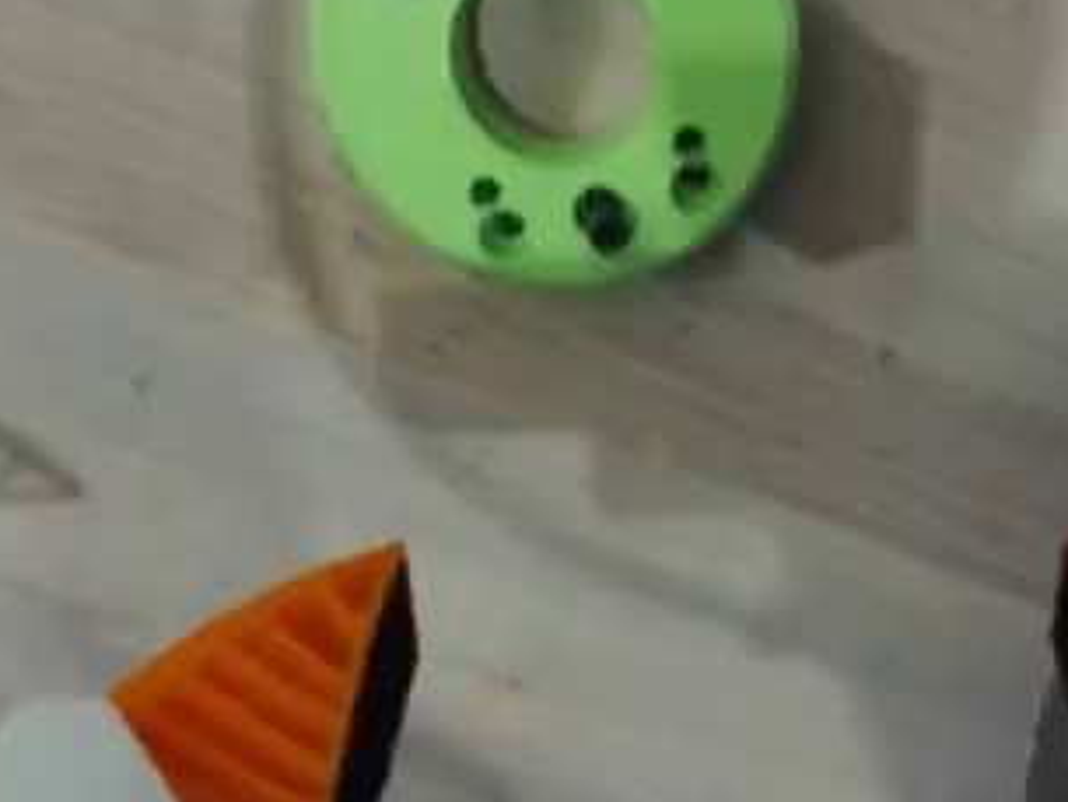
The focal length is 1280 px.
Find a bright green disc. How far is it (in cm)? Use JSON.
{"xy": [544, 208], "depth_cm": 24.4}
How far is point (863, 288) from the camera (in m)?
0.274
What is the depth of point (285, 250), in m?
0.268
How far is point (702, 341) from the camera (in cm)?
28.0
